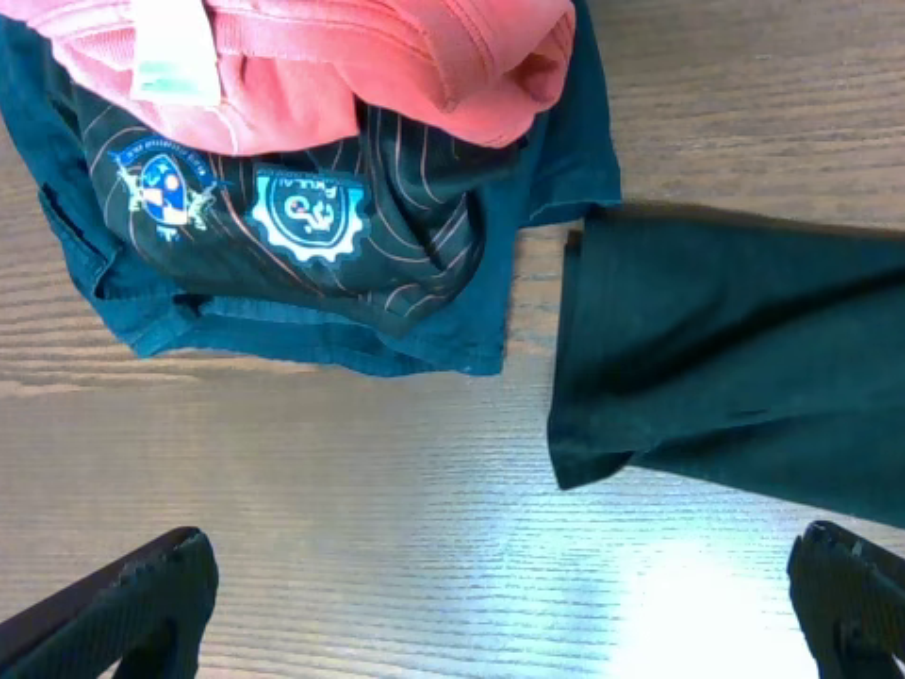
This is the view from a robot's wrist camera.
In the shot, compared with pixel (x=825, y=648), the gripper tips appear higher.
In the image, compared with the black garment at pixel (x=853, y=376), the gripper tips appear lower.
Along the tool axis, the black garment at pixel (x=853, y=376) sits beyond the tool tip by 7 inches.
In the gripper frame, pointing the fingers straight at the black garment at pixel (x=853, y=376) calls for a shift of 7 inches to the right and 3 inches down.
